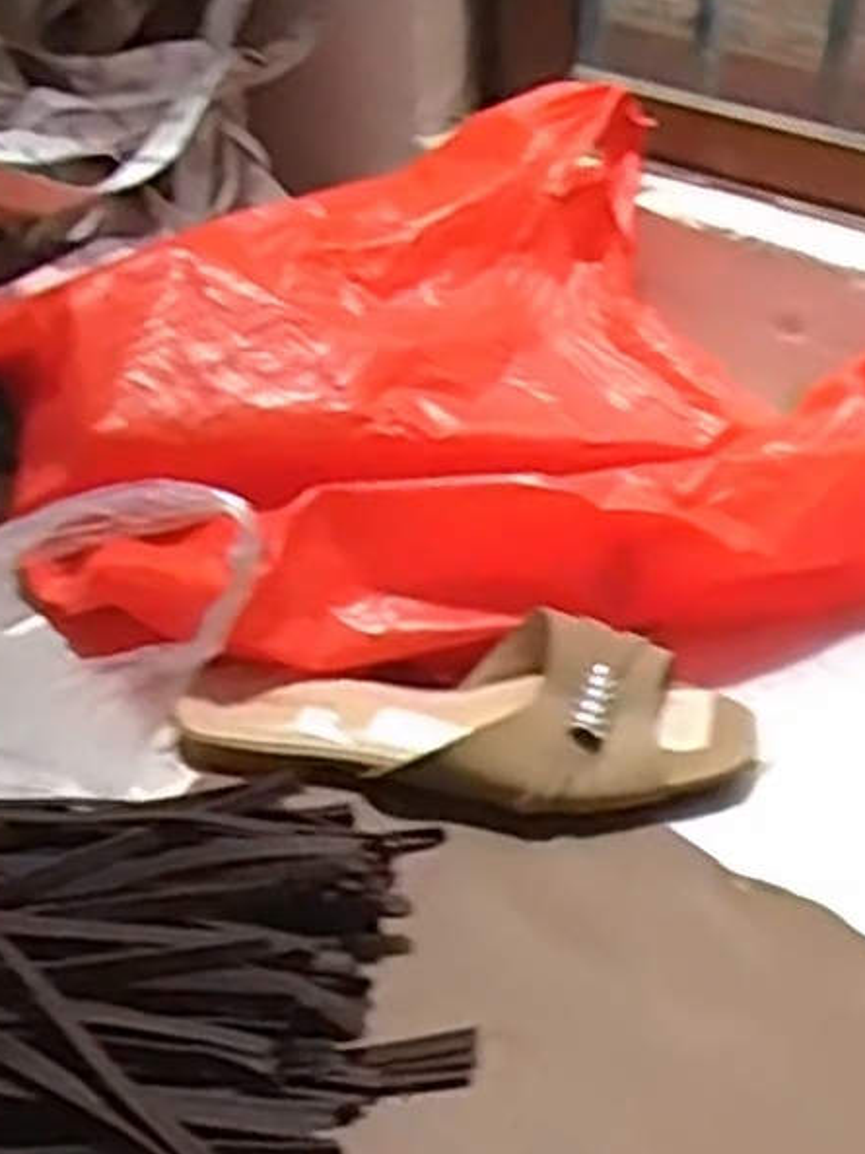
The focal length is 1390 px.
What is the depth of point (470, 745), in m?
0.554
